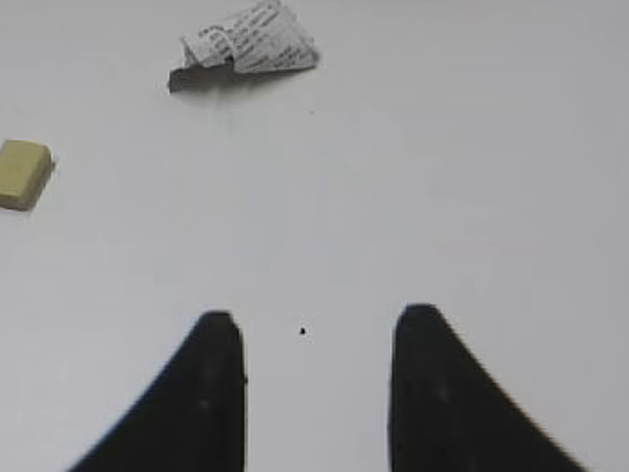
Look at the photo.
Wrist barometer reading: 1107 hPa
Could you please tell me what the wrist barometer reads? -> 1107 hPa
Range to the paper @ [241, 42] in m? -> The paper @ [241, 42] appears at a camera distance of 0.429 m.
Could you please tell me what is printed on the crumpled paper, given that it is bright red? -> The crumpled paper isn't red; it is whitish with dark printed text that is too blurry to read.
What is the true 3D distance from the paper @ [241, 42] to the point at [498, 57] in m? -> Measured point to point, the paper @ [241, 42] and the point at [498, 57] are 0.133 m apart.
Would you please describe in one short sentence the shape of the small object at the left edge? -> It is a rectangular block.
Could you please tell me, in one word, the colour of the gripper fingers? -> Black
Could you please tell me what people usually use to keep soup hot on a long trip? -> An insulated flask
